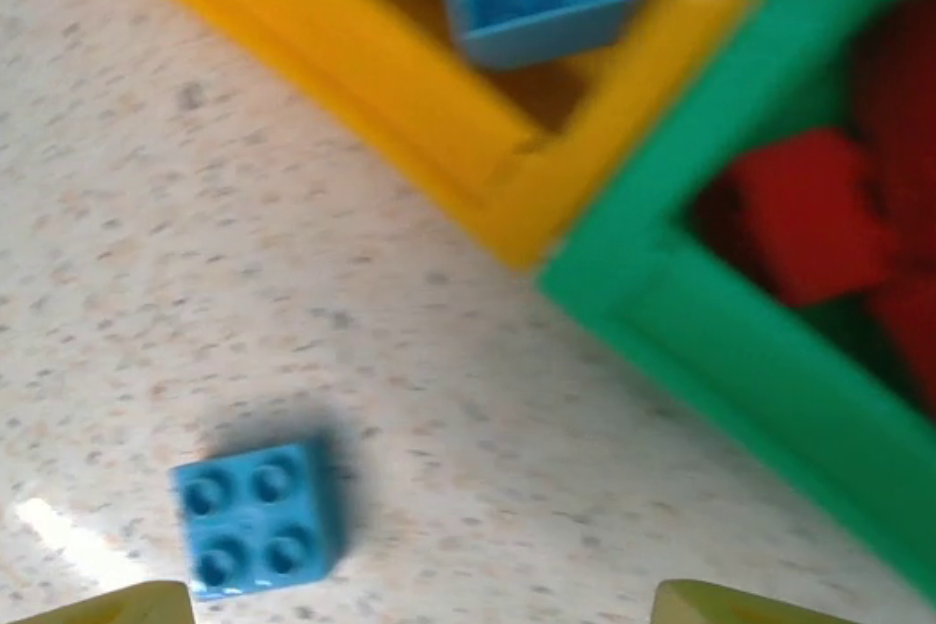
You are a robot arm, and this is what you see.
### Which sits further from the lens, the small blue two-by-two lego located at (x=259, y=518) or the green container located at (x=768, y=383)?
the small blue two-by-two lego

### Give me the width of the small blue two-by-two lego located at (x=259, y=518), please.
1.6 inches

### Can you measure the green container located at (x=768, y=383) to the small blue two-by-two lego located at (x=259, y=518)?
4.3 inches

